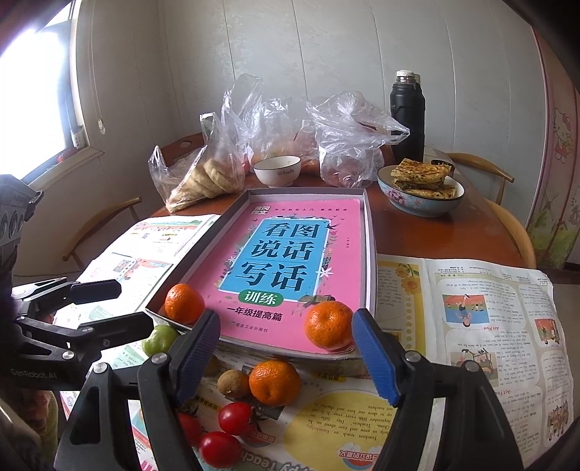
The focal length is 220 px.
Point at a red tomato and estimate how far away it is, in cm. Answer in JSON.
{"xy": [192, 429], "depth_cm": 11.9}
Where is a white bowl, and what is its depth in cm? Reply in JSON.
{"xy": [276, 172], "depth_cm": 46.2}
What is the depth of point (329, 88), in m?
0.875
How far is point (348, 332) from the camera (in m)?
0.160
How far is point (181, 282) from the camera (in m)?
0.261
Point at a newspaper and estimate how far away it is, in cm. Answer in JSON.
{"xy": [307, 442], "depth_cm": 12.3}
